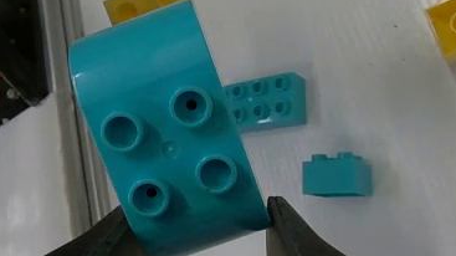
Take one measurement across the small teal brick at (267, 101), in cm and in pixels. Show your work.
Actual span ~ 3.3 cm
Opposite edges: (263, 78), (272, 128)
Span in pixels = sqrt((272 - 263)**2 + (128 - 78)**2) = 51 px
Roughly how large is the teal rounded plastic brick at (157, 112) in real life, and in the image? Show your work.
Actual span ~ 5.7 cm
Opposite edges: (123, 22), (207, 246)
Span in pixels = sqrt((207 - 123)**2 + (246 - 22)**2) = 239 px
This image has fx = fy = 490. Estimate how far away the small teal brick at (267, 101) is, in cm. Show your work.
Distance from the camera = focal length * actual span / span in pixels = 490 * 3.3 / 51 = 31.7 cm
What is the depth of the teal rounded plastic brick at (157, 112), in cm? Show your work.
Distance from the camera = focal length * actual span / span in pixels = 490 * 5.7 / 239 = 11.7 cm
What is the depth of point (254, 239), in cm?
33.0
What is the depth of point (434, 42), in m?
0.285
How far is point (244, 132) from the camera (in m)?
0.341
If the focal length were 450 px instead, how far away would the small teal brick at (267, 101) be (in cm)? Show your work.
Distance from the camera = focal length * actual span / span in pixels = 450 * 3.3 / 51 = 29.1 cm
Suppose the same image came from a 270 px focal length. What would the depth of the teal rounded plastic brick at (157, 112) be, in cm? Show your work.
Distance from the camera = focal length * actual span / span in pixels = 270 * 5.7 / 239 = 6.4 cm
